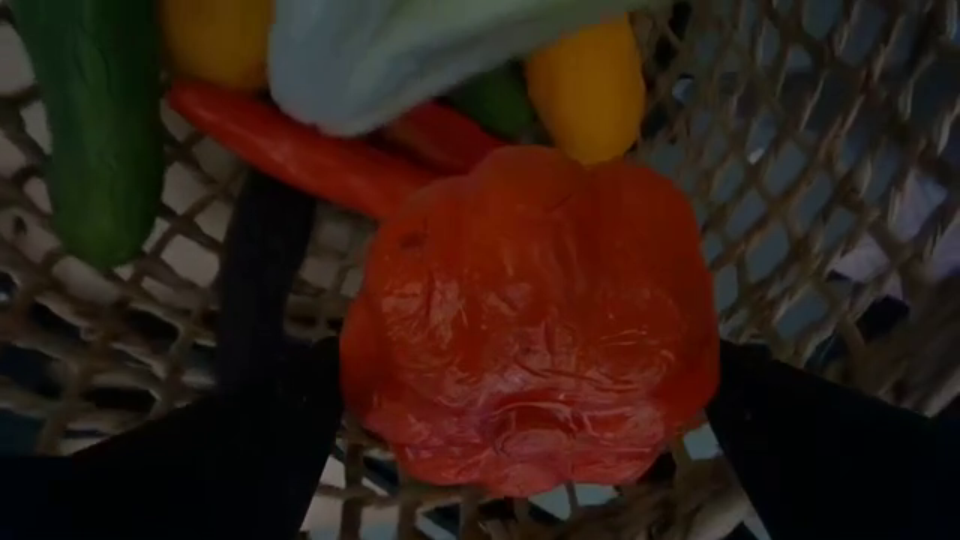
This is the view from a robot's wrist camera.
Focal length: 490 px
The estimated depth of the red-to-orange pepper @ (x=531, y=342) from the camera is 88 mm.
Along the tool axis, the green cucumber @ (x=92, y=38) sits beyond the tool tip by 70 mm.
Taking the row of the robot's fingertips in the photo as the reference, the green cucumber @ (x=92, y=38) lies above it.
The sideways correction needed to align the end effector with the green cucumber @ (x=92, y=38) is 133 mm to the left.
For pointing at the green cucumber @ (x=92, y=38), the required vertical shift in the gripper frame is up.
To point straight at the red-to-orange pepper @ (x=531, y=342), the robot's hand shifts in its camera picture up.
